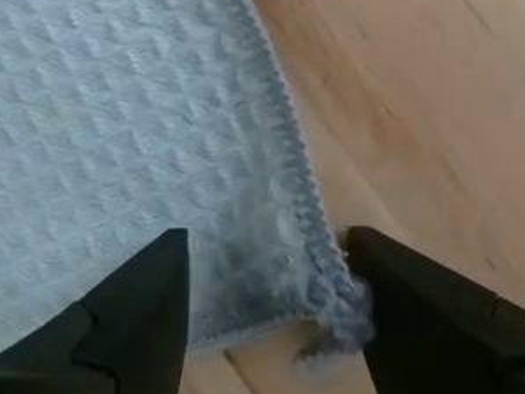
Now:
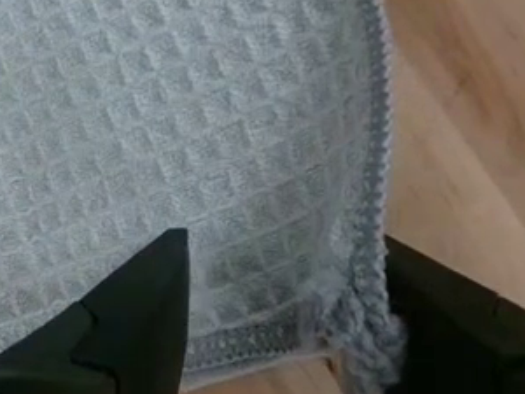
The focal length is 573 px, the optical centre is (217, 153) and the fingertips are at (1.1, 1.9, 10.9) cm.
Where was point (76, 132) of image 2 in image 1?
out of view
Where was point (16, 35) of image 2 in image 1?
out of view
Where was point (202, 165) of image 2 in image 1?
[98, 173]
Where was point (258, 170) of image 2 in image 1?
[151, 175]
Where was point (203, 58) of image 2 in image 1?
[90, 73]
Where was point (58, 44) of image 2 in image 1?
out of view
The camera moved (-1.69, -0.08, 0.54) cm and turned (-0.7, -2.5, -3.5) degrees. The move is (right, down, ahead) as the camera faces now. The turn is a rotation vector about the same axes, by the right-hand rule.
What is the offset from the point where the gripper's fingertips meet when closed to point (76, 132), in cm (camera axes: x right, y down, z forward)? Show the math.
Match in image 1: out of view, so can't triangulate
Estimated depth ≈ 12.6 cm
Right of the camera = (x - centre x) × depth / focal length = (76 - 217) × 12.6 / 573 = -3.1 cm
Down from the camera = (y - centre y) × depth / focal length = (132 - 153) × 12.6 / 573 = -0.5 cm
From the fingertips = (right, down, depth) - fingertips = (-3.1, -0.5, 12.6) - (1.1, 1.9, 10.9) = (-4.2, -2.4, 1.7) cm
Between the fingers? no
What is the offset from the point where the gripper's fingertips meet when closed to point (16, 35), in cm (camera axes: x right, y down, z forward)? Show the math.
Match in image 1: out of view, so can't triangulate
Estimated depth ≈ 13.1 cm
Right of the camera = (x - centre x) × depth / focal length = (16 - 217) × 13.1 / 573 = -4.6 cm
Down from the camera = (y - centre y) × depth / focal length = (35 - 153) × 13.1 / 573 = -2.7 cm
From the fingertips = (right, down, depth) - fingertips = (-4.6, -2.7, 13.1) - (1.1, 1.9, 10.9) = (-5.7, -4.6, 2.2) cm
Between the fingers? no
